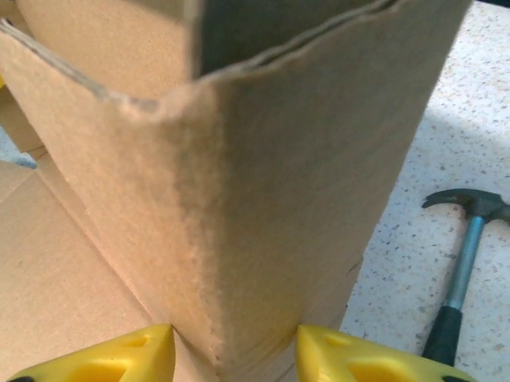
Operator: If this photo were placed immediately to the right of another photo, would the small dark-handled hammer at pixel <485, 207> be closer to the join than to this photo's outer edge?
A: no B: yes
Robot: A: no
Operator: Going to the small dark-handled hammer at pixel <485, 207> and then back again, does the gripper move rightward first, in the camera's view?
A: no B: yes
Robot: B: yes
